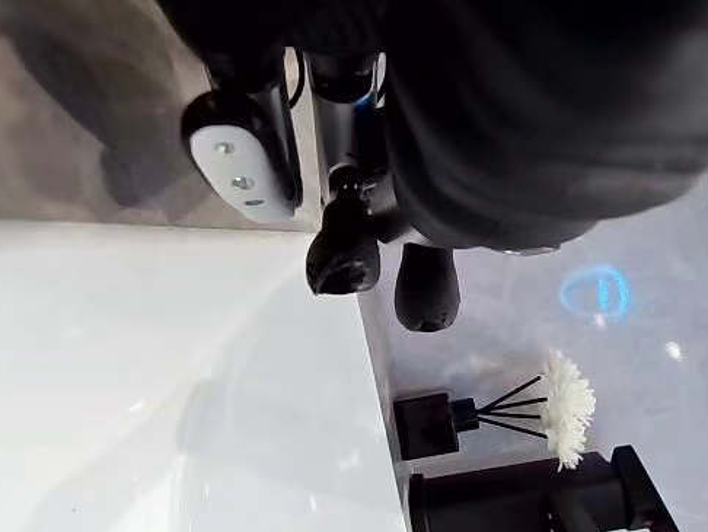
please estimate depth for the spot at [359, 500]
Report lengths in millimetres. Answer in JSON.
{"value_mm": 253}
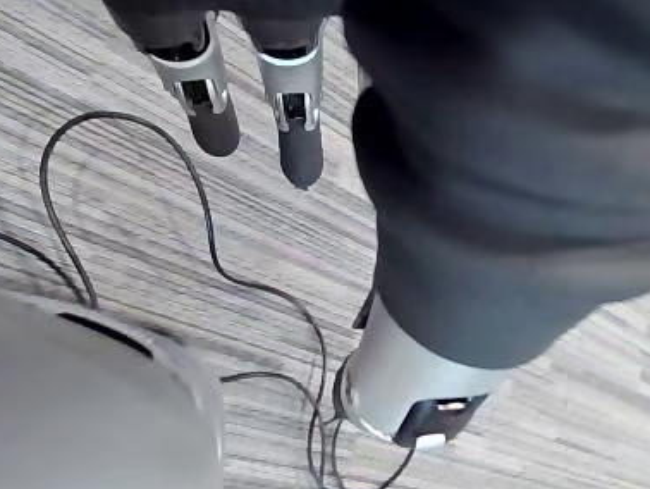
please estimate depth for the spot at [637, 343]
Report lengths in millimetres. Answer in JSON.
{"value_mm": 1031}
